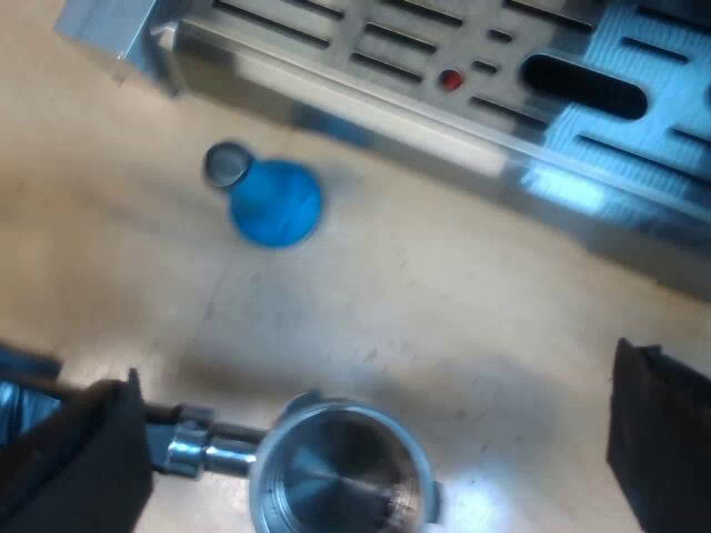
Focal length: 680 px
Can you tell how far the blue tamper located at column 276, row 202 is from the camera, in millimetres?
About 340 millimetres.

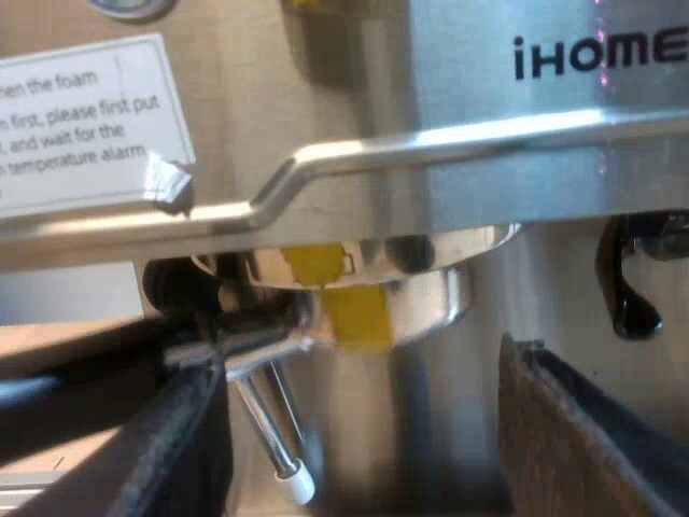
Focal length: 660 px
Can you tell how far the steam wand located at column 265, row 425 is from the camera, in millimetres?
About 252 millimetres.

